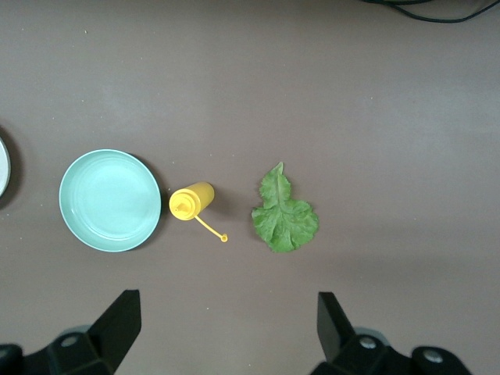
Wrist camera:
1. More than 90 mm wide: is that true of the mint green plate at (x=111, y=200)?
yes
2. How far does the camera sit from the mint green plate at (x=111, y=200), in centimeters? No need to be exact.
Roughly 59 cm from the viewpoint.
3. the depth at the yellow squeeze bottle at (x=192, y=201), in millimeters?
Looks like 438 mm.
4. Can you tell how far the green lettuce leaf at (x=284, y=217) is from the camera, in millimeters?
Around 576 mm.
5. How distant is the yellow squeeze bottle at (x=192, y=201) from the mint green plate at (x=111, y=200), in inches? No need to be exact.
I'd say 10 in.
